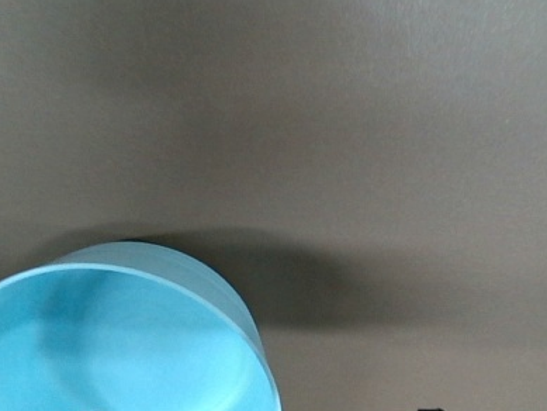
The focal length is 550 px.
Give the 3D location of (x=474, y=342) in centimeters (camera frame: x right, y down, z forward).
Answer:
(8.3, 5.6, 21.8)

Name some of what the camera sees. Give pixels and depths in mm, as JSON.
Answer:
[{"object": "blue bowl", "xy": [111, 393], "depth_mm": 234}]

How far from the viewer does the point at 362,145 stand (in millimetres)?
194

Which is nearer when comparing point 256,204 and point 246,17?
point 246,17

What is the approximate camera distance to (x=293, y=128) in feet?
0.638

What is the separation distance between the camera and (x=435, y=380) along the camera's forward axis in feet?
0.739

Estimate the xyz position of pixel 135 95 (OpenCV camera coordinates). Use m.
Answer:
(-0.048, -0.039, 0.194)

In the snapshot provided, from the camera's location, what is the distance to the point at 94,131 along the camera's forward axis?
19.9 centimetres

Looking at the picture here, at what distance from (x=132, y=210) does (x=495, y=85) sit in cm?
13.9

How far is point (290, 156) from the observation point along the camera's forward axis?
0.649ft

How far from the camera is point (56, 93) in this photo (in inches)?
7.67

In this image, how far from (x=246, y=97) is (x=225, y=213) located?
44 mm

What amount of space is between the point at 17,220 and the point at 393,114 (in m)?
0.146

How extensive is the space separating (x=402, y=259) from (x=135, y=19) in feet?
0.423

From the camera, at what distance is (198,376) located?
22.9 centimetres

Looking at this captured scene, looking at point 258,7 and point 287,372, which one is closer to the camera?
point 258,7

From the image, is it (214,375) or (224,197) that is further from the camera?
(214,375)

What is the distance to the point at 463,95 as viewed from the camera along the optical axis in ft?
0.612
